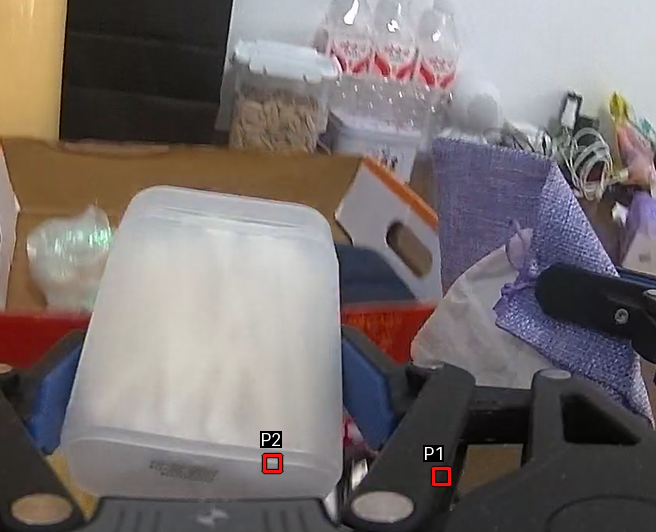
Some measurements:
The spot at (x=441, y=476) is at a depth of 2.9 inches.
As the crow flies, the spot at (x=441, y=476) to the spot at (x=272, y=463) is 1.9 inches.
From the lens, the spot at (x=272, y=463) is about 4.4 inches away.
